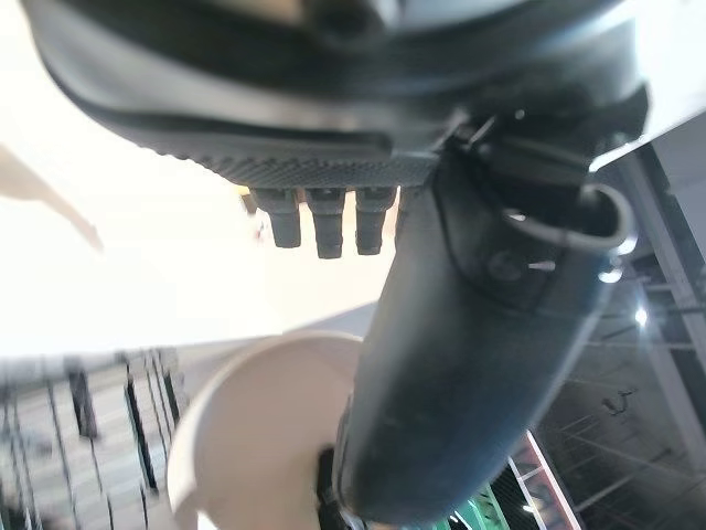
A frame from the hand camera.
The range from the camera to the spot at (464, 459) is 8.5 centimetres.
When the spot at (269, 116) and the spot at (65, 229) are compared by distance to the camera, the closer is the spot at (269, 116).
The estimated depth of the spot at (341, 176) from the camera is 7.1 centimetres.
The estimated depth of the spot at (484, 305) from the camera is 5.7 centimetres.
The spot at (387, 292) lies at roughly 7.5 centimetres from the camera.
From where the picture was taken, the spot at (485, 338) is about 6.1 centimetres away.
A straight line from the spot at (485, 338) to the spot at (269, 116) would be 5.3 centimetres long.
